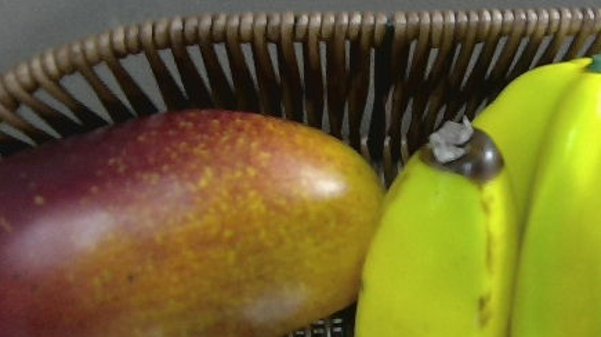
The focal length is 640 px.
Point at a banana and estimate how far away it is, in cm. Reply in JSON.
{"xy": [441, 261], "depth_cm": 13.0}
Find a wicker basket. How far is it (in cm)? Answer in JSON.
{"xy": [376, 79], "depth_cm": 17.3}
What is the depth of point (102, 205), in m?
0.128
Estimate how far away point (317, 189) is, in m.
0.144
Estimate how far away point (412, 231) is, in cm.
13.2
